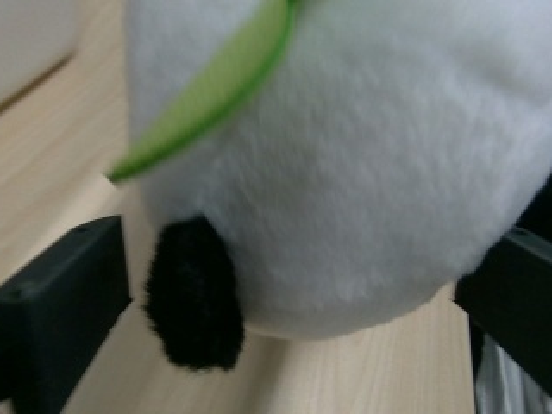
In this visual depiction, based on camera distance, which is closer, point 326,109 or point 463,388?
point 326,109

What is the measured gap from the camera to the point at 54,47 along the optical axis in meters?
0.263

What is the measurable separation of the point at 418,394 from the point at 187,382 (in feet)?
0.382

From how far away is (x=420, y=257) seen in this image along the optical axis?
0.073m

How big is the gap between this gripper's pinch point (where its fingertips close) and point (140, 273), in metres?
0.118

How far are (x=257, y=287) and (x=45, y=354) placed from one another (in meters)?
0.040

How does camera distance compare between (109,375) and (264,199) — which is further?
(109,375)

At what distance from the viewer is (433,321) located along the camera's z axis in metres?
0.222

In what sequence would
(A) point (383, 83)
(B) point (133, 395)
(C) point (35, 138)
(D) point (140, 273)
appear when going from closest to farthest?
1. (A) point (383, 83)
2. (B) point (133, 395)
3. (D) point (140, 273)
4. (C) point (35, 138)

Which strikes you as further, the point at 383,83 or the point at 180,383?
the point at 180,383

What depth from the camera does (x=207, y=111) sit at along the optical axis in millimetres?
61

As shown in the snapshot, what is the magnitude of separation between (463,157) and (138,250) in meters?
0.181

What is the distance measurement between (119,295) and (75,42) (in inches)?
10.85

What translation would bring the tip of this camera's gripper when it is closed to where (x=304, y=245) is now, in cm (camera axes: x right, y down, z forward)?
(0.0, 0.1, -4.3)

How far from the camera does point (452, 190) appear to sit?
2.56 inches

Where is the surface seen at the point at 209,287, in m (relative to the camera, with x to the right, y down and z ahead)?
(-0.013, 0.015, 0.070)

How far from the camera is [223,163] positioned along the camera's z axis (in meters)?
0.066

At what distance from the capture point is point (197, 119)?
6.2 centimetres

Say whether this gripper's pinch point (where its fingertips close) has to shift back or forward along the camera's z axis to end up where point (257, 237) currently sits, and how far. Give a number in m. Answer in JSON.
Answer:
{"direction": "back", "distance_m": 0.041}

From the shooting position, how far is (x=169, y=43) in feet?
0.204

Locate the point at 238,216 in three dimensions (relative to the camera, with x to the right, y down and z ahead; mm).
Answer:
(-7, 2, 70)

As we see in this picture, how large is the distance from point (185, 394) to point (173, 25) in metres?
0.157

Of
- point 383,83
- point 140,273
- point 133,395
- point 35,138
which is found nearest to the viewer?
point 383,83

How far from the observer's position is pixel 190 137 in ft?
0.210

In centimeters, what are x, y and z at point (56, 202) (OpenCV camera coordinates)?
(-12.8, -0.2, 20.9)

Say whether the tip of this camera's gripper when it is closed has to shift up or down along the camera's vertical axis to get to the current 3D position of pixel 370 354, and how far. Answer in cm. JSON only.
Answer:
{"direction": "down", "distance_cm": 7.2}

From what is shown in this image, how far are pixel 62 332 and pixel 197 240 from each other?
29 mm
